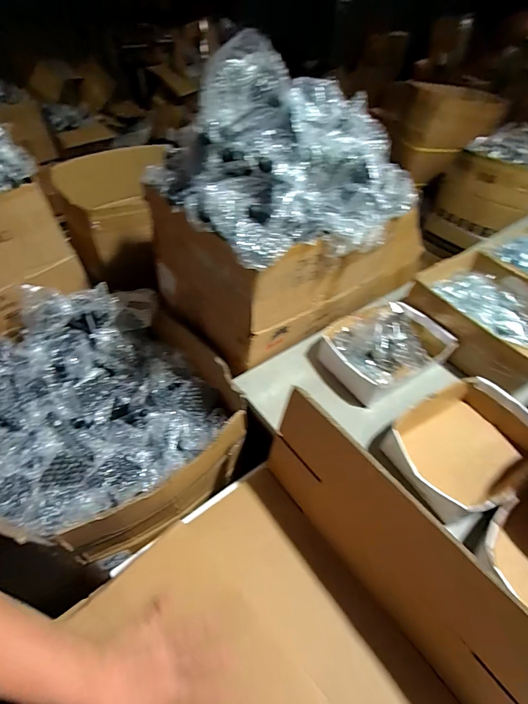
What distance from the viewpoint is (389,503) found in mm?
638

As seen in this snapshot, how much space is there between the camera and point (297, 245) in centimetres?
61.5

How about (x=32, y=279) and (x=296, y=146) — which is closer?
(x=296, y=146)

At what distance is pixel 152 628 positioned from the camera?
16.04 inches

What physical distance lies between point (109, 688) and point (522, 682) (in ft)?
1.640

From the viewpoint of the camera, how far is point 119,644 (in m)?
0.386

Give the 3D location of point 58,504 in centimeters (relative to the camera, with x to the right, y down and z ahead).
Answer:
(-36.9, 27.4, 64.1)

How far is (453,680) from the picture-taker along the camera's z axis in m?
0.490

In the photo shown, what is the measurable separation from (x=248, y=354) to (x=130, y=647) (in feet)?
1.584

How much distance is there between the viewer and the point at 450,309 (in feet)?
2.530

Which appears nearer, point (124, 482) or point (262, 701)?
point (262, 701)

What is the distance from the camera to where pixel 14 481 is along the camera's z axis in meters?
0.692

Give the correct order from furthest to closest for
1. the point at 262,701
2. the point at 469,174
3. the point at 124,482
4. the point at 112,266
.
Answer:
the point at 469,174 > the point at 112,266 > the point at 124,482 > the point at 262,701

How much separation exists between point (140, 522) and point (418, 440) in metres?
0.520

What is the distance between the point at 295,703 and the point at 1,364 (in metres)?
0.790

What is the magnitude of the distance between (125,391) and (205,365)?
20.3cm

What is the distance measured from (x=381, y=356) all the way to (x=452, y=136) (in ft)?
5.889

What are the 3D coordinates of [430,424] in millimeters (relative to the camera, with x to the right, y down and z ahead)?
(318, 138, 681)

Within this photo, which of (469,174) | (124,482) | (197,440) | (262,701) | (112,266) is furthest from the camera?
(469,174)

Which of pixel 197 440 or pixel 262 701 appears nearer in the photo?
pixel 262 701

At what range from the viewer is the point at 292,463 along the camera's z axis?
2.256ft

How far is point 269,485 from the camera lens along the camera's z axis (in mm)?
682

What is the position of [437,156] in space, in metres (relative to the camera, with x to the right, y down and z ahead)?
(0.969, -1.092, 1.988)
